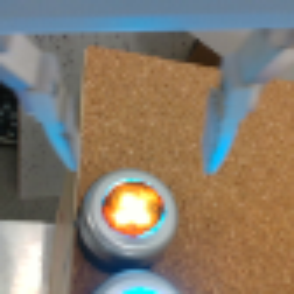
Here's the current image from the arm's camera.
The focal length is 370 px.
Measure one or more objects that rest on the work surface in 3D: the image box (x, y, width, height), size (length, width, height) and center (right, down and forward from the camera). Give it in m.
silver cylindrical can: [77, 168, 101, 94]; [0.067, 0.063, 0.043]; [-0.014, 0.053, 0.265] m

